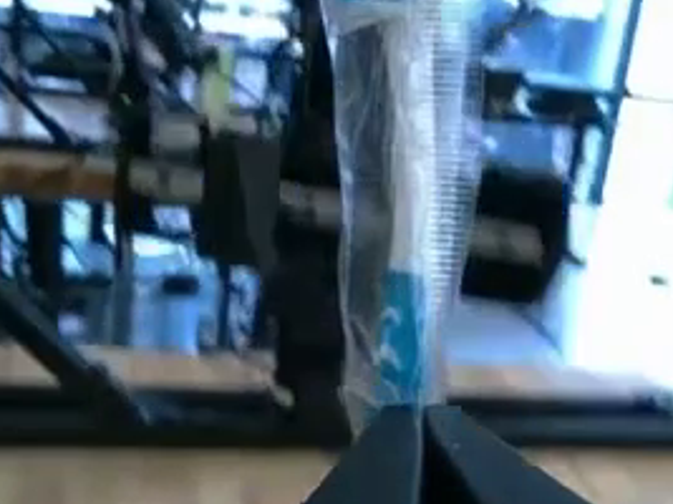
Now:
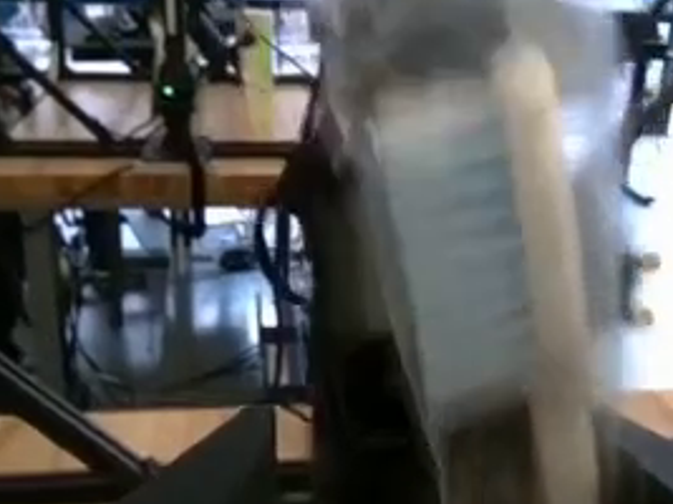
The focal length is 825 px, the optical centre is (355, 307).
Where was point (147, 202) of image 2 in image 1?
[97, 199]
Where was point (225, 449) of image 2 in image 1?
on the gripper
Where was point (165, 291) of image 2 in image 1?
[104, 312]
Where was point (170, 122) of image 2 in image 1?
[124, 130]
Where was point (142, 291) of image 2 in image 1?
[80, 313]
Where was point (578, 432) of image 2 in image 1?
moved
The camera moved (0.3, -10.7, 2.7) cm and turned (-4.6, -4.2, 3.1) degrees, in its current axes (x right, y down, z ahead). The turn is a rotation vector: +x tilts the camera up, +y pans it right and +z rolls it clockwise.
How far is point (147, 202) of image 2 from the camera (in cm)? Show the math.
Same point in image 1: (97, 199)
Lens distortion: small
Without the rotation = (97, 199) rotated by (4.6, 4.2, -3.1) degrees = (152, 146)
Disparity in y = 146 - 202 = -56 px
Pixels from centre = 146 - 307 = -161 px
Depth = (focal length × move down - pixels from centre × move ahead) / disparity = (825 × (-10.7) - (-161) × 2.7) / (-56) = (-8827.5 - (-434.7)) / (-56) = -8392.8 / (-56) = 149.9 cm
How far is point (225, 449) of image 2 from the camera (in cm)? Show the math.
Same point in image 1: it moves with the camera, so can't triangulate
Depth ≈ 9.2 cm
